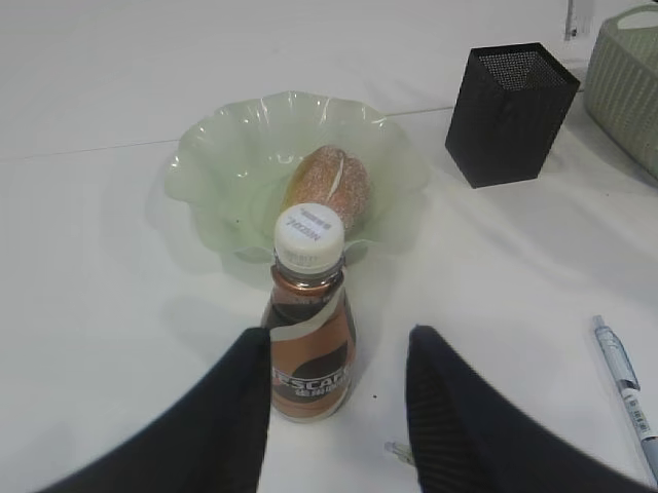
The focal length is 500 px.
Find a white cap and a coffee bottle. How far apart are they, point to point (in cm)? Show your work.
White cap: pixel (309, 231), depth: about 22.7 cm
Coffee bottle: pixel (306, 317), depth: about 25.4 cm
Offset across the image: about 4.4 cm
Depth offset = 25.4 - 22.7 = 2.7 cm
Distance = sqrt(offset across the image^2 + depth offset^2) = sqrt(4.4^2 + 2.7^2) = 5.2 cm
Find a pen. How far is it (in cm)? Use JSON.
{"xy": [613, 349], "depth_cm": 37.1}
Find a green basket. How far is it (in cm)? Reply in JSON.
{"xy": [622, 74], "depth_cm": 51.3}
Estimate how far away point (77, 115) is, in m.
0.554
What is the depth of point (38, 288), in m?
0.401
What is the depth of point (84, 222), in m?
0.449
